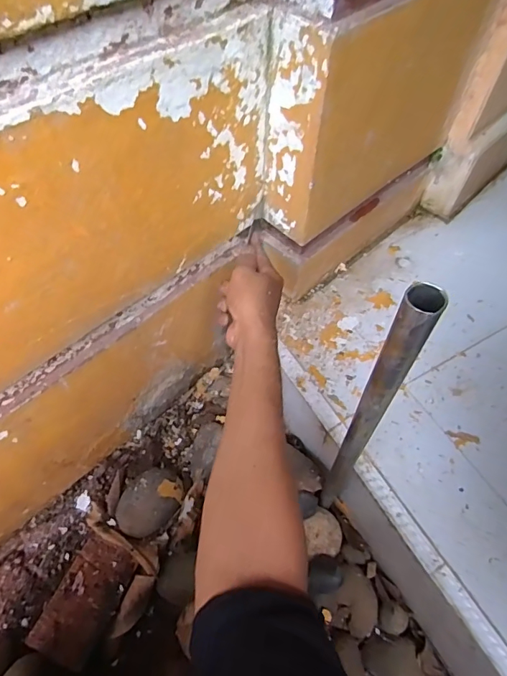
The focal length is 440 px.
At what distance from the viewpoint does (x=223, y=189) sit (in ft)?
1.765

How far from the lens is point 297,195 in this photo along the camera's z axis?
1.812 feet

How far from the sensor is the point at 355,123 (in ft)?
1.682

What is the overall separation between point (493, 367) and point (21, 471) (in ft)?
2.233

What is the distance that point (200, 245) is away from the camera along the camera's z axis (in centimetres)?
56.8

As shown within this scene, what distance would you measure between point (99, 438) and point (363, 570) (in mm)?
440

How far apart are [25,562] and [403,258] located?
774mm

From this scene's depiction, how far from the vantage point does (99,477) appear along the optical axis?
71.6cm

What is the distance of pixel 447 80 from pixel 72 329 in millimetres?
593

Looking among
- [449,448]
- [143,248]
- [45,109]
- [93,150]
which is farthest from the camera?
[449,448]

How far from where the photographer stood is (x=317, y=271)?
697 mm

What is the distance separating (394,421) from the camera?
0.598 metres

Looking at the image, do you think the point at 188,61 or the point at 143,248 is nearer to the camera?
the point at 188,61

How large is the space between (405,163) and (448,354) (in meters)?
0.300

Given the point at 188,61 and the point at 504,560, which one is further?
the point at 504,560

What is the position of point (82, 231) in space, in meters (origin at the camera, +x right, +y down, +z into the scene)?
(-0.165, -0.103, 0.426)

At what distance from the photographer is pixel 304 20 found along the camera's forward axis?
40.8 cm

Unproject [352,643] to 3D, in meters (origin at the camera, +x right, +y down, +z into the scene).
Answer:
(0.136, 0.417, 0.604)

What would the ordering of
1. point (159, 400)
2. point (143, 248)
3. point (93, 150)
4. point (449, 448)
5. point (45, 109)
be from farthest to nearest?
point (159, 400) > point (449, 448) > point (143, 248) > point (93, 150) > point (45, 109)

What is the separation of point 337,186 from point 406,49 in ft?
0.529

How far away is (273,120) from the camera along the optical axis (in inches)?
19.96

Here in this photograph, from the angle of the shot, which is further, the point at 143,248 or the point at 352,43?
the point at 143,248

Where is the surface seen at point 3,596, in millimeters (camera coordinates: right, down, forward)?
(-362, 376, 643)
